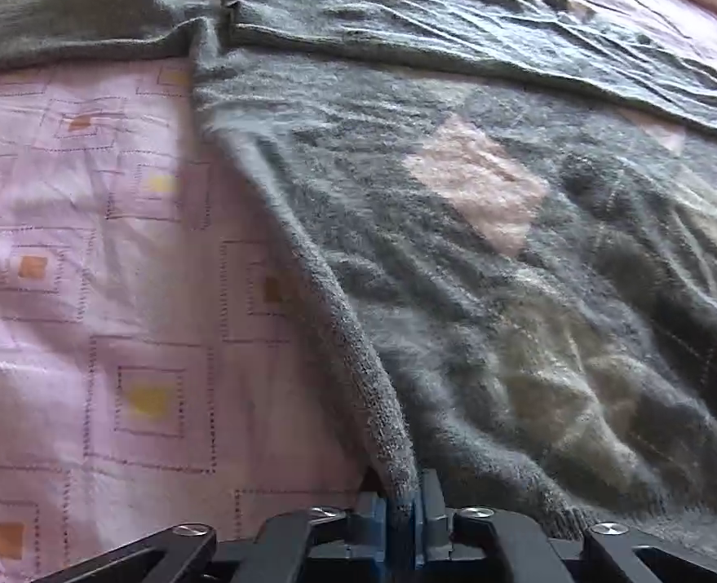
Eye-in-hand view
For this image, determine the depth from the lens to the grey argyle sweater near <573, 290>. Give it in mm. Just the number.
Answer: 224
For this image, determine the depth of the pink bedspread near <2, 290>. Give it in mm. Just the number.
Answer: 171
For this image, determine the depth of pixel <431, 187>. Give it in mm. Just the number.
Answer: 244
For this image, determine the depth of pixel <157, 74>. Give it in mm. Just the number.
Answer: 272
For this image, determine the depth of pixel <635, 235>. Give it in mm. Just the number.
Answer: 255
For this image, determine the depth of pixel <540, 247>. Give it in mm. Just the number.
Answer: 236
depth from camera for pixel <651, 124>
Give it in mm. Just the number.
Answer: 351
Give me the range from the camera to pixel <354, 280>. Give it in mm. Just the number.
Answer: 202
